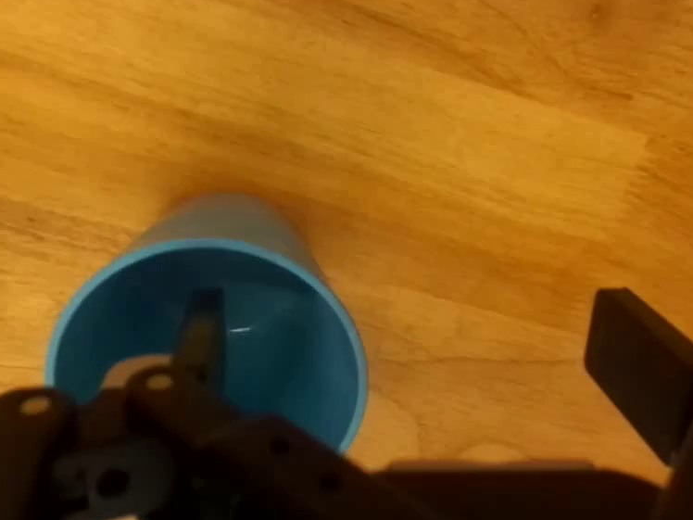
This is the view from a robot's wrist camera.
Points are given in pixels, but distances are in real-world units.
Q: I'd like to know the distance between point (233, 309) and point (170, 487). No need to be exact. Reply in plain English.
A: The actual distance between point (233, 309) and point (170, 487) is close to 14 centimetres.
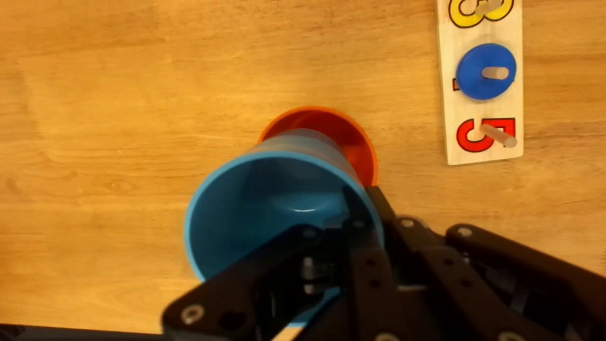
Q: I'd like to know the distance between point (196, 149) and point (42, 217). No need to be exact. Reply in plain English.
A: The actual distance between point (196, 149) and point (42, 217) is close to 20 centimetres.
